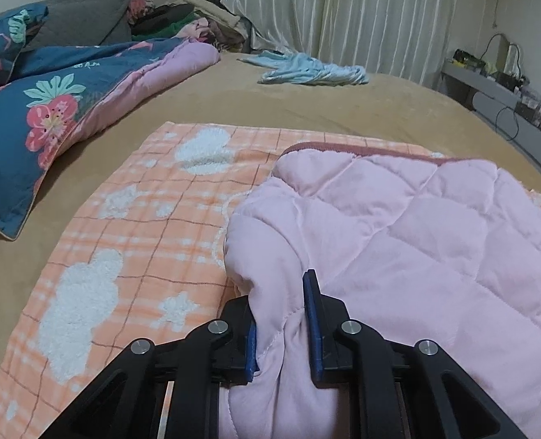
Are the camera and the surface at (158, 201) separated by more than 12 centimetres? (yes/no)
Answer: yes
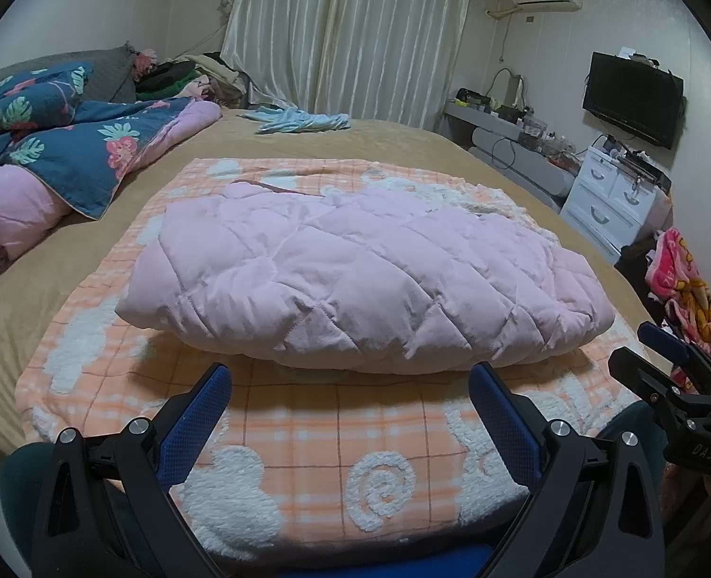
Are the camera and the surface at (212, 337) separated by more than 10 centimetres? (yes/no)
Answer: yes
